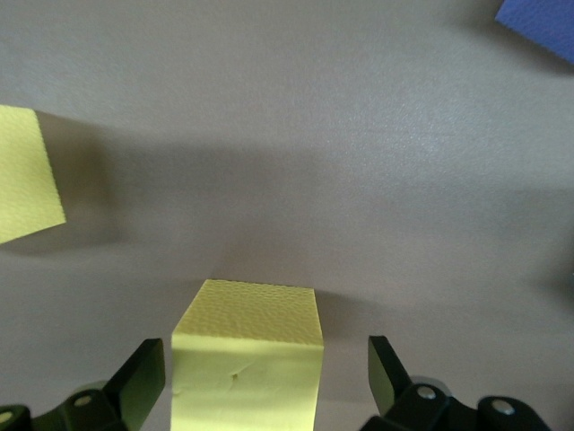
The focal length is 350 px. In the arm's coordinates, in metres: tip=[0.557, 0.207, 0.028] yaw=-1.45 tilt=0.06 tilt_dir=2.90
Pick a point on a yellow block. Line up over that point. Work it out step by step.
Yellow block: pixel (248, 363)
Going straight down, the gripper lands at: (266, 343)
Offset right in the image ≈ -0.004 m
Offset up in the image ≈ 0.012 m, after correcting for the viewing angle (in raw pixels, the point is below the landing spot)
Image right, in the arm's axes = (cos(yaw), sin(yaw)) = (cos(-1.45), sin(-1.45)) = (0.121, -0.993)
Image up, in the arm's axes = (-sin(yaw), cos(yaw)) = (0.993, 0.121)
Move = offset right * image right + offset up * image up = -0.004 * (0.121, -0.993) + 0.012 * (0.993, 0.121) = (0.011, 0.005) m
Goal = tip + move = (0.557, 0.207) + (0.011, 0.005) = (0.568, 0.212) m
Length of the move = sqrt(0.011^2 + 0.005^2) = 0.012 m
Lined up before moving (within 0.02 m)? 0.012 < 0.02, so yes
